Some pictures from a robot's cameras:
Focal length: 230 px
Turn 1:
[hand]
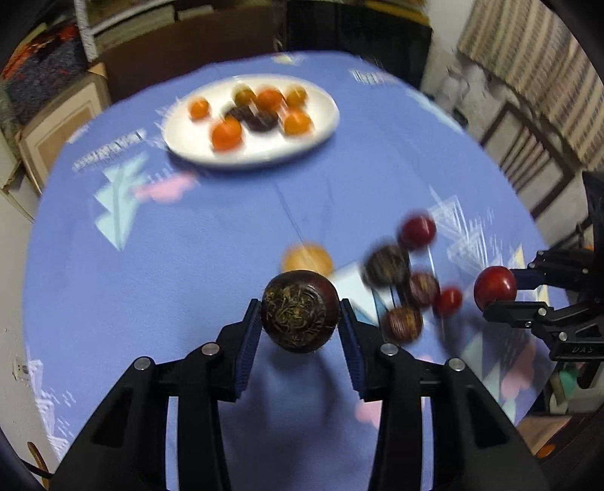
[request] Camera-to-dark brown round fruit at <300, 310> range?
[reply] 10.4cm
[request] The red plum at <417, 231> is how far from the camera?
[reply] 20.8cm
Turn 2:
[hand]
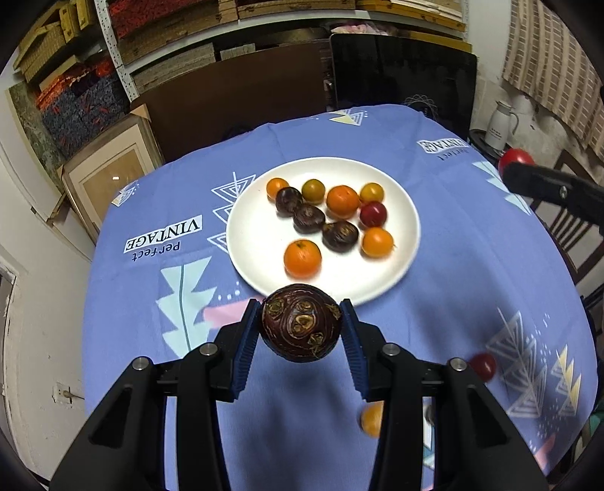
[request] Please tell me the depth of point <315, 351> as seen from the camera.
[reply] 9.9cm
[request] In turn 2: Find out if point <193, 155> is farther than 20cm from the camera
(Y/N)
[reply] Y
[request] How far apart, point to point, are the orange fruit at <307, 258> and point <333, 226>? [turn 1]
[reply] 6.6cm
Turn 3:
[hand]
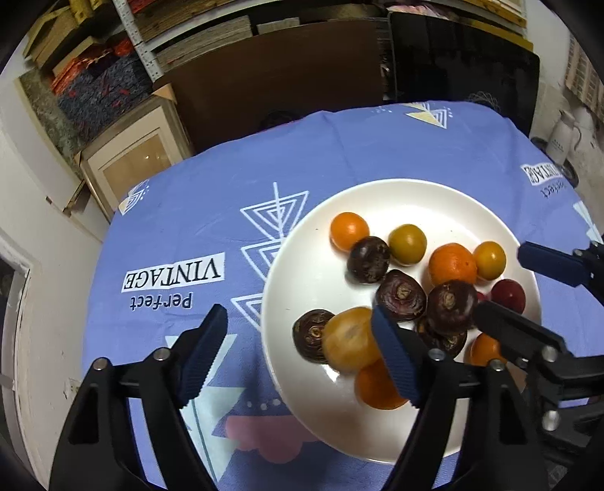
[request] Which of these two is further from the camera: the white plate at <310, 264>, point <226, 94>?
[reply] Point <226, 94>
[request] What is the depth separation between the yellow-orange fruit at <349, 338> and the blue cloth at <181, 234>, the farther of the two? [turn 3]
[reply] 15.2cm
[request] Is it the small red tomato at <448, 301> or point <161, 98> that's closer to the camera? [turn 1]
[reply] The small red tomato at <448, 301>
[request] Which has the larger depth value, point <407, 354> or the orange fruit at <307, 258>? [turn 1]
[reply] The orange fruit at <307, 258>
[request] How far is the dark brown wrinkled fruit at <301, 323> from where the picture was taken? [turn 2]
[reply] 10.0cm
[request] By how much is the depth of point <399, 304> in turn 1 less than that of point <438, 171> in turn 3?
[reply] 5.1cm
